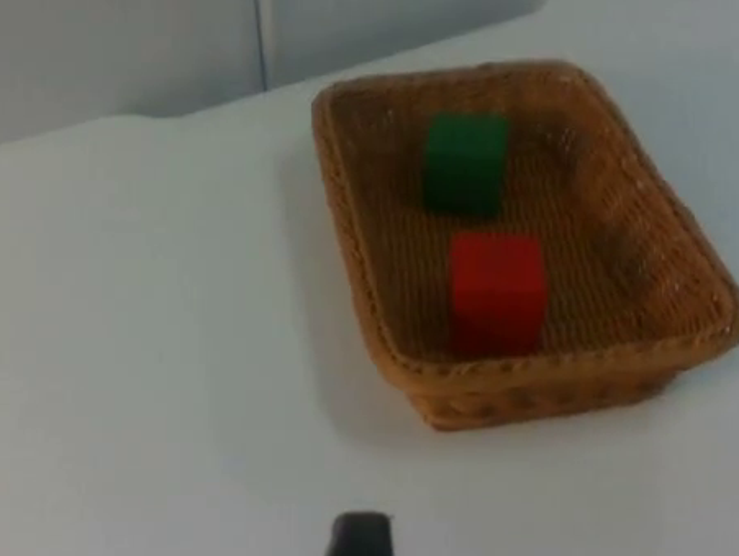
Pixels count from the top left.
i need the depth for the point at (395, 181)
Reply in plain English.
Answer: Roughly 69.5 centimeters from the viewpoint.
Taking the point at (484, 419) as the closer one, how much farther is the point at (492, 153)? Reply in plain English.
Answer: That's about 10.1 centimeters.
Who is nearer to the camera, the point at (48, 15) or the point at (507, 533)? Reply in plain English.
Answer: The point at (507, 533).
